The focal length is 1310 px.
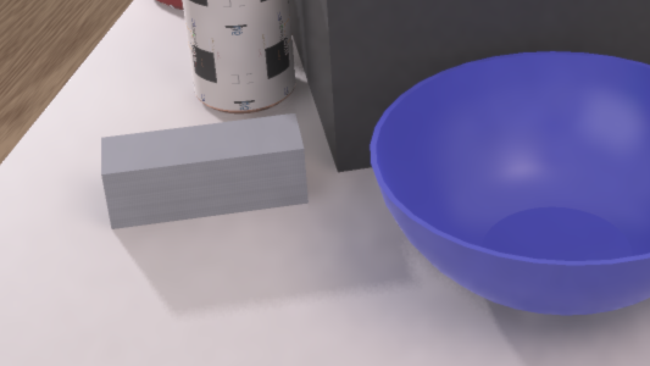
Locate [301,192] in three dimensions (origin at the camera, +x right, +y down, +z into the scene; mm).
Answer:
(-13, 5, 741)

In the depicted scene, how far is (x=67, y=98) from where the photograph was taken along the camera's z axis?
85.9 centimetres

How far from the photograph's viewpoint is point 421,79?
0.744 m

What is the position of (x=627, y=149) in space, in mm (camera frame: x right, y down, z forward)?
(168, -19, 722)

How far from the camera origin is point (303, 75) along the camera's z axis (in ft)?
2.841

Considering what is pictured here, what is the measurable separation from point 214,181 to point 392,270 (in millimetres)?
114

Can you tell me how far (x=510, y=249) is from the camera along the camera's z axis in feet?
2.275

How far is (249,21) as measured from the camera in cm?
78.9

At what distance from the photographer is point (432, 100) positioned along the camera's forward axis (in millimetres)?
715

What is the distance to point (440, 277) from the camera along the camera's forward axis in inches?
26.93

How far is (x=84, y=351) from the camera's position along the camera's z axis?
65.3cm

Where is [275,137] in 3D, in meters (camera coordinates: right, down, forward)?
(-0.028, -0.026, 0.736)

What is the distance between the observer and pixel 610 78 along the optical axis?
0.724m
